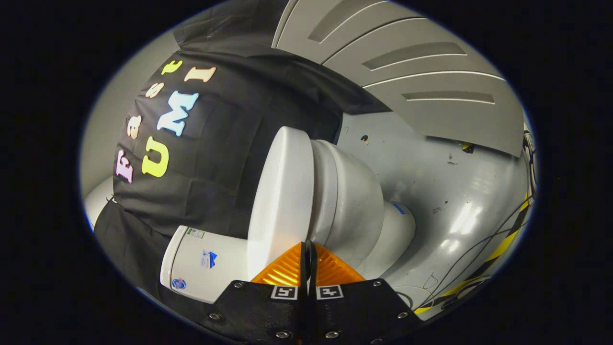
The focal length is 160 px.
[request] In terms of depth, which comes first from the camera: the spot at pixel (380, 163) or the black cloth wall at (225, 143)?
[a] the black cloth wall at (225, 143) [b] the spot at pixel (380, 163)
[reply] b
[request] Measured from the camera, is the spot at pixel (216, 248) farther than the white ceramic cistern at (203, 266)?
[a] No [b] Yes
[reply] b
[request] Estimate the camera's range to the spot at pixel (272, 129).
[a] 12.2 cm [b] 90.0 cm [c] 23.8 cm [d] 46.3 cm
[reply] b
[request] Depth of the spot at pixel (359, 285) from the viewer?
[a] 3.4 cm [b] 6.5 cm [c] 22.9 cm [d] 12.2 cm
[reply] b
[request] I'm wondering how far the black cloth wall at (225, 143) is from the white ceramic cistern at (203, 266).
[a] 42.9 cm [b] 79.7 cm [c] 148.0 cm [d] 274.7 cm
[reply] b
